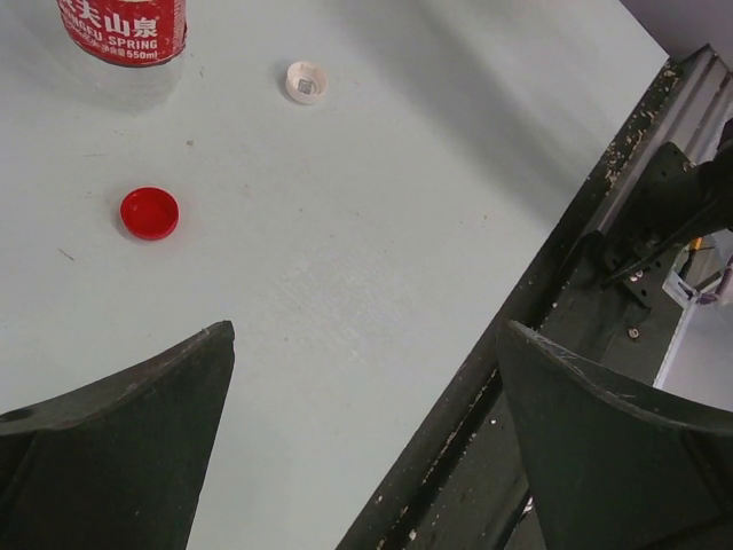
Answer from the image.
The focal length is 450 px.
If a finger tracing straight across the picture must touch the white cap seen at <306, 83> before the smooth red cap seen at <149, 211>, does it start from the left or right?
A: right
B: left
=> A
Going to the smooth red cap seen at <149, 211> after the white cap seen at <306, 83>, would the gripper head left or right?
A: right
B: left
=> B
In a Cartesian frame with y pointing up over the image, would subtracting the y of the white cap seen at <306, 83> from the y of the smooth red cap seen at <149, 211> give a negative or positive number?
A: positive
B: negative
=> B
